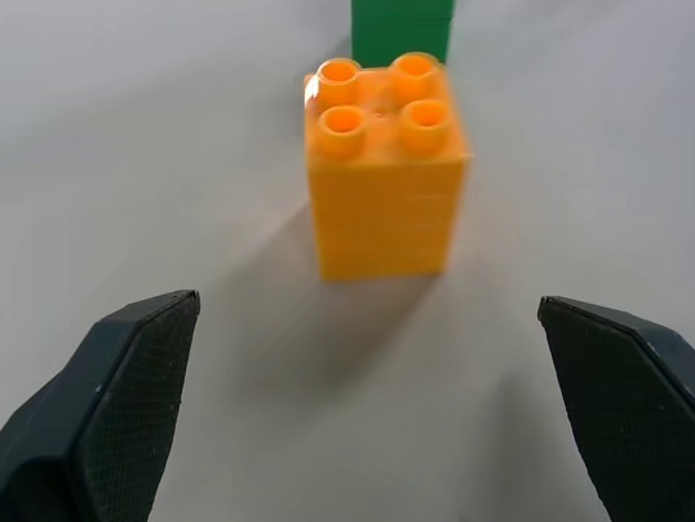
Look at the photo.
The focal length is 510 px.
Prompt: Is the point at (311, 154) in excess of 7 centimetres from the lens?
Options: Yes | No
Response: Yes

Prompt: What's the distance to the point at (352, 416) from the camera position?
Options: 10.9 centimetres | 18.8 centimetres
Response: 10.9 centimetres

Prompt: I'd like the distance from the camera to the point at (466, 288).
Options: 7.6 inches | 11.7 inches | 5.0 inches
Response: 5.0 inches

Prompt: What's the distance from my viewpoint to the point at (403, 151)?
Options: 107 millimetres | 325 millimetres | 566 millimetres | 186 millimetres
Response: 107 millimetres

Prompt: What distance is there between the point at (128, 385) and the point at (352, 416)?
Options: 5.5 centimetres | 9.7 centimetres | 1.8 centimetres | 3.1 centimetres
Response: 5.5 centimetres

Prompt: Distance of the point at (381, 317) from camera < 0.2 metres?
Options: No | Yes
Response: Yes

